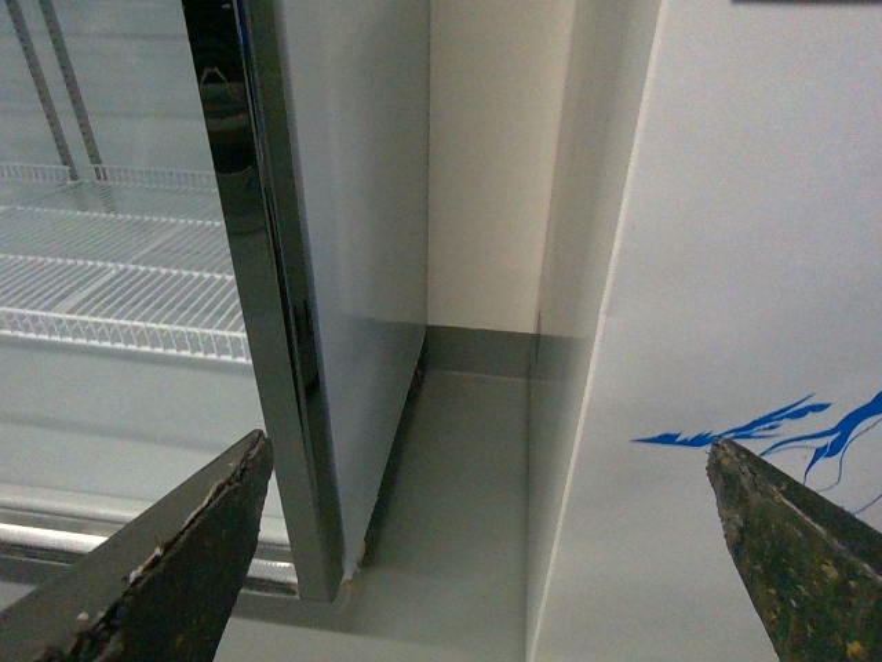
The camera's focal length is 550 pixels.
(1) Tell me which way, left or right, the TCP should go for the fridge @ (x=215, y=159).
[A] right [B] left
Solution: [B] left
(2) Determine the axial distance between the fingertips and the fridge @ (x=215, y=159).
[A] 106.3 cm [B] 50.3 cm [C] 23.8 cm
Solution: [C] 23.8 cm
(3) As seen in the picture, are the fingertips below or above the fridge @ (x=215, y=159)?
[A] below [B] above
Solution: [A] below
